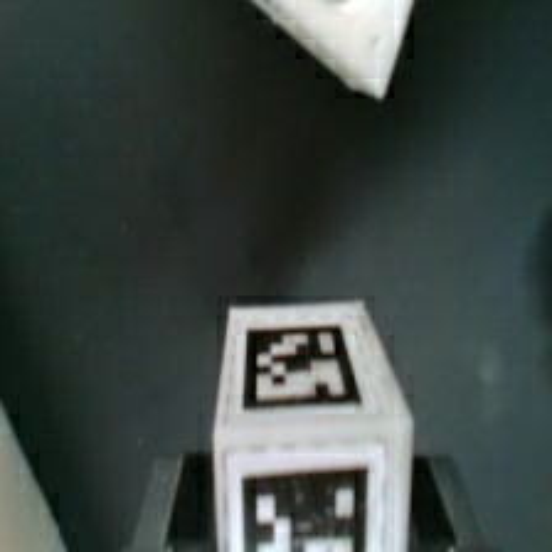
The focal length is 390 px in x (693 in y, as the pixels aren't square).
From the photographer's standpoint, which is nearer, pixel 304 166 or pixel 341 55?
pixel 341 55

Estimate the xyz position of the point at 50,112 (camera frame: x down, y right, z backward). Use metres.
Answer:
(-0.024, -0.062, -0.106)

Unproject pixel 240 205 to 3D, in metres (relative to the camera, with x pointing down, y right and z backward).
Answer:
(-0.011, -0.012, -0.114)

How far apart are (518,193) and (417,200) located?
0.031 m

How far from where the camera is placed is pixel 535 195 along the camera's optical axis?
0.119m

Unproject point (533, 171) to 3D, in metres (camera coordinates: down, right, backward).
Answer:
(-0.017, 0.076, -0.118)

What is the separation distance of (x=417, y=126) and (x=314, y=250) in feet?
0.118

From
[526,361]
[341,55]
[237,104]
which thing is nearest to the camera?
[341,55]

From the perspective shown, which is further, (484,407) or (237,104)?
(484,407)

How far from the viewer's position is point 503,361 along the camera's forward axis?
0.129 metres

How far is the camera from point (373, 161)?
0.375 ft

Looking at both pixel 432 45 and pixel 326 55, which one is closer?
pixel 326 55

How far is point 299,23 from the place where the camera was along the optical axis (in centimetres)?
7.9

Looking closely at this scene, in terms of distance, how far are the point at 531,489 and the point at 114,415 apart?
14.3 cm

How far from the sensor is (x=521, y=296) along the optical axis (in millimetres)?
125

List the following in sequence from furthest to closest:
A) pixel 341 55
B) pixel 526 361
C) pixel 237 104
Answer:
pixel 526 361 → pixel 237 104 → pixel 341 55

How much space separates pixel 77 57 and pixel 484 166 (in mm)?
116

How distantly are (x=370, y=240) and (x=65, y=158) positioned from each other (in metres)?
0.089

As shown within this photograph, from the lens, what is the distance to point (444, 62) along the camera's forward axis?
0.362 feet

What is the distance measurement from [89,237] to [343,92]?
0.251ft

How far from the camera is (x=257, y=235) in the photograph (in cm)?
11.6

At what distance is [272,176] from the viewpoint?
0.371 feet

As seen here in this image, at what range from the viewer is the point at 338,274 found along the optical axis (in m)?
0.120
